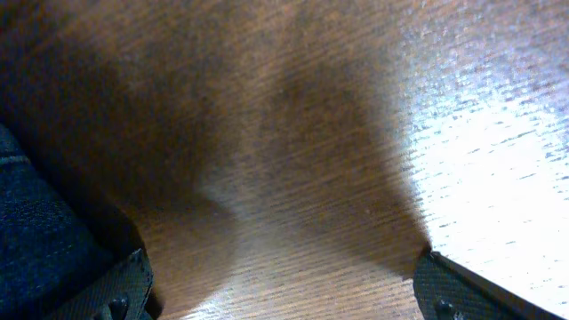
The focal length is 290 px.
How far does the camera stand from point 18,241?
7.3 cm

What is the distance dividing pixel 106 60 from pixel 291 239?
0.075 meters

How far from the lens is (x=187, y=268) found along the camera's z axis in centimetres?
10.4

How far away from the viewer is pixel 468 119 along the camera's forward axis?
3.00 inches

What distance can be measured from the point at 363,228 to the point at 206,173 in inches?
2.05

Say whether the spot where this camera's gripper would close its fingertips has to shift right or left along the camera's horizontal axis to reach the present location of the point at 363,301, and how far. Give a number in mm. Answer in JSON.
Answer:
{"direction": "right", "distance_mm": 30}

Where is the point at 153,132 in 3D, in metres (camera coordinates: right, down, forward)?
(-0.037, -0.008, 0.083)

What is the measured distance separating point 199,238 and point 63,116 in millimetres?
55

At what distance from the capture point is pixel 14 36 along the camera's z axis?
75mm

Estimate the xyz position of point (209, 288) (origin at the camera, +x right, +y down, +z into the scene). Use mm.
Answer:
(-27, 48, 107)

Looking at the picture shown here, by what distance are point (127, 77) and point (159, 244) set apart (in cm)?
5.6

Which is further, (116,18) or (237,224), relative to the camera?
(237,224)

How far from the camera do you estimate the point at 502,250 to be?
0.302 feet

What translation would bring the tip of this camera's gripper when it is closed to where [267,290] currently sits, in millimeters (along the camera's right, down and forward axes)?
(-5, 13, 10)

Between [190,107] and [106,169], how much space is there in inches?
1.40

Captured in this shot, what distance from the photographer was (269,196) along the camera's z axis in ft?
0.294

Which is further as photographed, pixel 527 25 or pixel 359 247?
pixel 359 247

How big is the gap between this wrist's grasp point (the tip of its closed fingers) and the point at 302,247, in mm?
9

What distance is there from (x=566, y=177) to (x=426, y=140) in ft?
0.138

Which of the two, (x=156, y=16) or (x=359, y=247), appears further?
(x=359, y=247)

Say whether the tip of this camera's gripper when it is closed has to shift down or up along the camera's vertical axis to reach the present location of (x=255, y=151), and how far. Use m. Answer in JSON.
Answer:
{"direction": "up", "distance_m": 0.037}

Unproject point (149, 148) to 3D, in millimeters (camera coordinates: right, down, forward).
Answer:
(-39, -3, 85)

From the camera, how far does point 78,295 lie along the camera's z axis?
64 mm

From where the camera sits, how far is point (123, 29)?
2.86 inches

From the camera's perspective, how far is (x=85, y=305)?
0.066 metres
